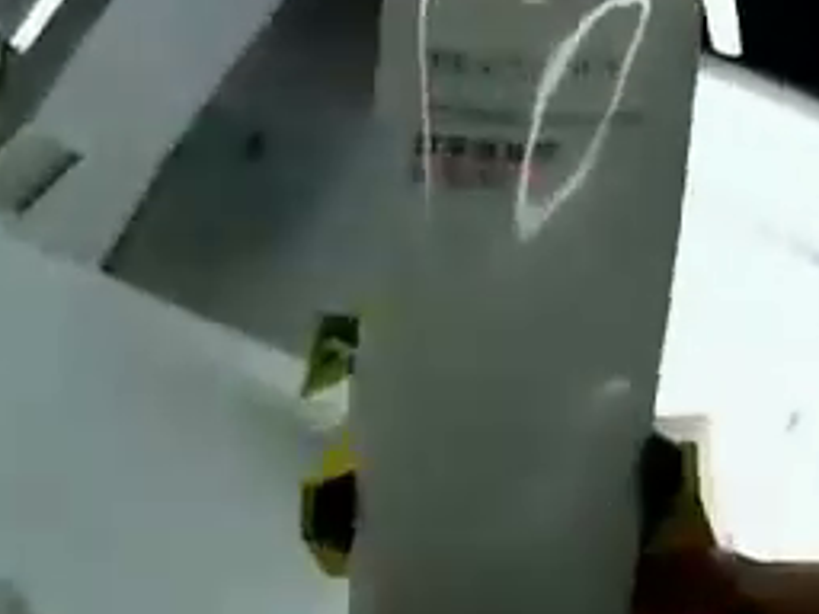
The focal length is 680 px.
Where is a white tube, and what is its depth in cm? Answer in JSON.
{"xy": [535, 75], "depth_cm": 8.8}
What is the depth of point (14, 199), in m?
1.560
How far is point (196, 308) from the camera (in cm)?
318.2
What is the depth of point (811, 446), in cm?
222.1
